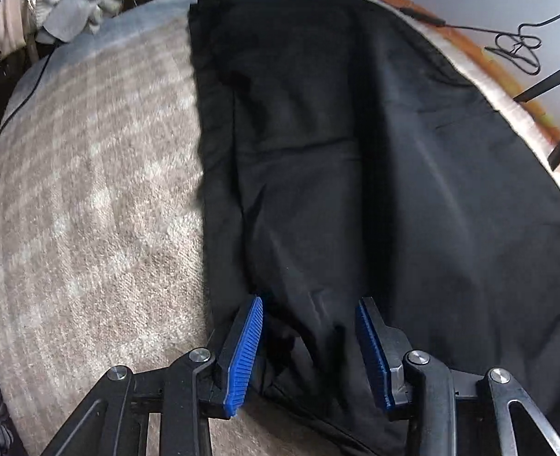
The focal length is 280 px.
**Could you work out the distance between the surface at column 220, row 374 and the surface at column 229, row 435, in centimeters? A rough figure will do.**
9 cm

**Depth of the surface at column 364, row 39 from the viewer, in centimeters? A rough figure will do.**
21 cm

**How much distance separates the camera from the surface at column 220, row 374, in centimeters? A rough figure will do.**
7 cm

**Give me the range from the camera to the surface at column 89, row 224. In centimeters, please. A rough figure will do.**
16 cm

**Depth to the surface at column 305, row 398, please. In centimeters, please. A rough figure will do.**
11 cm

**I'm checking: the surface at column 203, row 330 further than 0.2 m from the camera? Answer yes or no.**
no

